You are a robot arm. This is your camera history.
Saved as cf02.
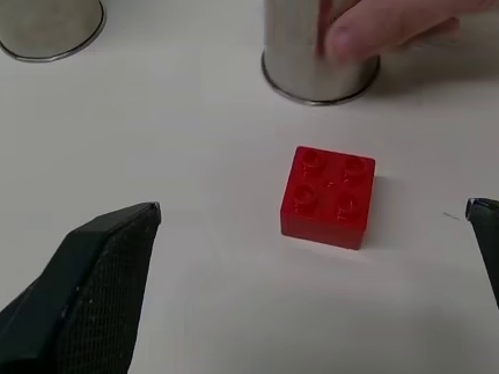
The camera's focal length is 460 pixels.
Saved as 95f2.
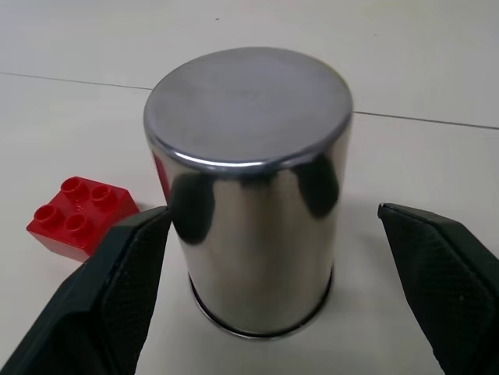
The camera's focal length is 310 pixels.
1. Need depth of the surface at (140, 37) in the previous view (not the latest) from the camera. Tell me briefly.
Looks like 10.1 inches.
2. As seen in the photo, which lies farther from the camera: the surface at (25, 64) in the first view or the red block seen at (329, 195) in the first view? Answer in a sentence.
The farther one is the surface at (25, 64) in the first view.
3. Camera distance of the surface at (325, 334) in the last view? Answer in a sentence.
The surface at (325, 334) in the last view sits about 4.4 inches away.
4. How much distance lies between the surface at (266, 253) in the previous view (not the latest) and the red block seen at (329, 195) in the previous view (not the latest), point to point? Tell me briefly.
Roughly 1.3 inches.
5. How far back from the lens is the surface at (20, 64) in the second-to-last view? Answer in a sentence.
It's roughly 9.8 inches from the lens.
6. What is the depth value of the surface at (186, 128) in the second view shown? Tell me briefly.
Looks like 3.0 inches.
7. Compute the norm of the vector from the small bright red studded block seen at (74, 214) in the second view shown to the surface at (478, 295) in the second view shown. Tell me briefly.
Just about 5.3 inches.
